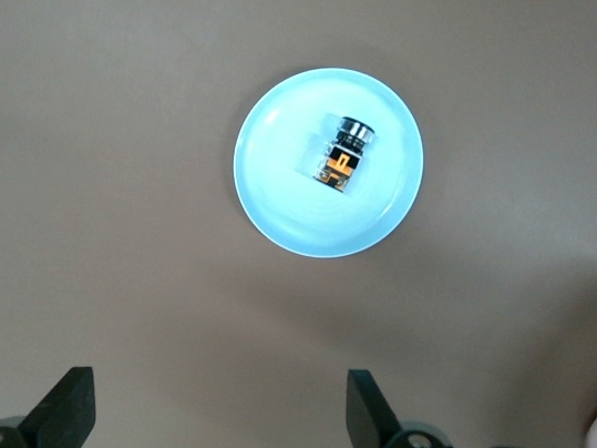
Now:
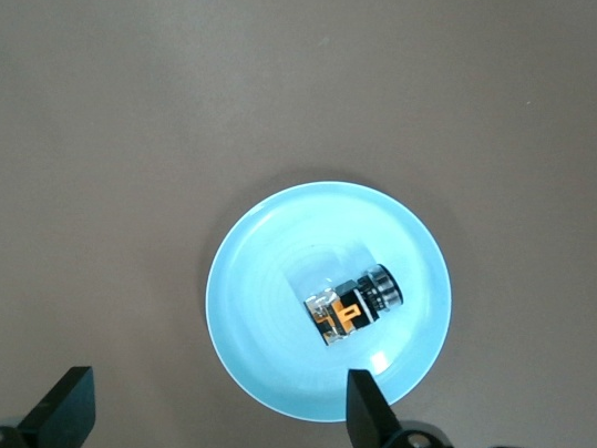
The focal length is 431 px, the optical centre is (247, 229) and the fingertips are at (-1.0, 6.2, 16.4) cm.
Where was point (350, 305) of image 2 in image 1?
[339, 157]
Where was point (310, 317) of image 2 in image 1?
[321, 182]
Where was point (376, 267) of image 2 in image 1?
[342, 121]
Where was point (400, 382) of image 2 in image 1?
[409, 185]
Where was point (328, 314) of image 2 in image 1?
[329, 172]
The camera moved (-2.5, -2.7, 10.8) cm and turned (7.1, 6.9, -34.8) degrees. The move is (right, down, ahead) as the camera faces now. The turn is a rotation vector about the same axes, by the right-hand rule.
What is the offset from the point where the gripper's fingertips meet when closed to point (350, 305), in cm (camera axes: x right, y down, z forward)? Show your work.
Match in image 1: (339, 157)
Lens distortion: small
Corrected for the turn = (339, 157) rotated by (-7.1, -6.9, 34.8) degrees = (297, 257)
Parallax in x = 297 − 350 = -53 px
Pixels from centre = 297 − 247 = 50 px
Depth = (focal length × move right − pixels from centre × move ahead) / parallax = (431 × (-2.5) − 50 × 10.8) / (-53) = (-1077.5 − 540) / (-53) = -1617.5 / (-53) = 30.5 cm
Right of the camera = (x − centre x) × depth / focal length = (350 − 247) × 30.5 / 431 = 7.3 cm
Down from the camera = (y − centre y) × depth / focal length = (305 − 229) × 30.5 / 431 = 5.4 cm
From the fingertips = (right, down, depth) − fingertips = (7.3, 5.4, 30.5) − (-1.0, 6.2, 16.4) = (8.3, -0.8, 14.1) cm
Is that point where the fingertips would close? no
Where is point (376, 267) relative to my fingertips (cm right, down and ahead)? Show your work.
Match in image 1: (342, 121)
Lens distortion: small
Corrected for the turn = (342, 121) rotated by (-7.1, -6.9, 34.8) degrees = (318, 230)
Parallax in x = 318 − 376 = -58 px
Pixels from centre = 318 − 247 = 71 px
Depth = (focal length × move right − pixels from centre × move ahead) / parallax = (431 × (-2.5) − 71 × 10.8) / (-58) = (-1077.5 − 766.8) / (-58) = -1844.3 / (-58) = 31.8 cm
Right of the camera = (x − centre x) × depth / focal length = (376 − 247) × 31.8 / 431 = 9.5 cm
Down from the camera = (y − centre y) × depth / focal length = (267 − 229) × 31.8 / 431 = 2.8 cm
From the fingertips = (right, down, depth) − fingertips = (9.5, 2.8, 31.8) − (-1.0, 6.2, 16.4) = (10.5, -3.4, 15.4) cm
Is that point where the fingertips would close? no
